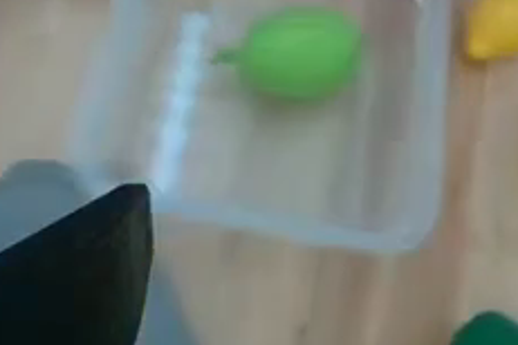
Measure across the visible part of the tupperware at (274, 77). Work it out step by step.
Actual size: about 17.0 cm
Endpoints: (101, 42), (446, 113)
Apparent size = sqrt((446 - 101)^2 + (113 - 42)^2) = 352 px
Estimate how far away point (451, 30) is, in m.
0.467
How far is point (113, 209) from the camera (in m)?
0.095
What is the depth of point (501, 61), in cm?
46.4
